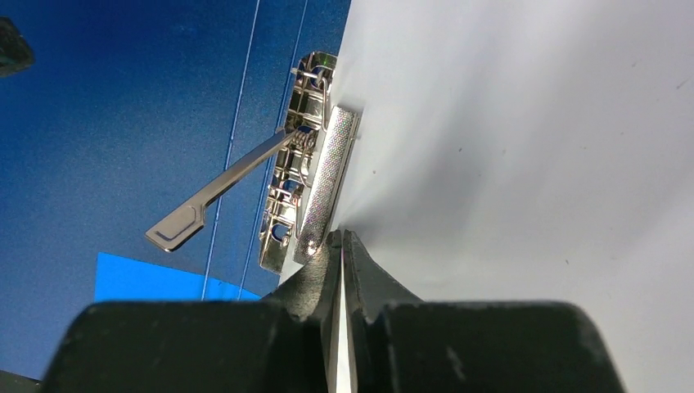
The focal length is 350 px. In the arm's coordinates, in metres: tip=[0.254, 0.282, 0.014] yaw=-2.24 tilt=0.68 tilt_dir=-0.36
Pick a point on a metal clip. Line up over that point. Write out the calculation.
Metal clip: at (307, 188)
Where the gripper would land: (345, 234)
Offset right in the picture ≈ -0.015 m
Offset up in the picture ≈ 0.021 m
Picture right, in the arm's axes = (cos(yaw), sin(yaw)) = (cos(-2.24), sin(-2.24)) = (-0.620, -0.784)
Picture up, in the arm's axes = (-sin(yaw), cos(yaw)) = (0.784, -0.620)
Move = offset right · picture right + offset up · picture up = -0.015 · (-0.620, -0.784) + 0.021 · (0.784, -0.620) = (0.026, -0.001) m
Target = tip + move = (0.254, 0.282) + (0.026, -0.001) = (0.280, 0.281) m
Distance to move = √(0.026² + (-0.001)²) = 0.026 m
Lined up to begin with (within 0.02 m)? 0.026 ≥ 0.02, so no
